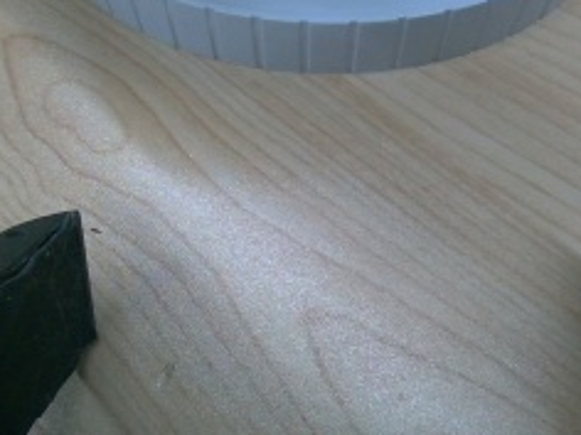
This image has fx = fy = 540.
From where the picture was taken, pixel (417, 74) is about 4.7 in away.
Along the camera's viewing axis, pixel (89, 337) is 3.7 in out.
The camera is separated from pixel (311, 269) by 3.9 in.
From where the picture was taken, pixel (52, 170) is about 4.3 in away.
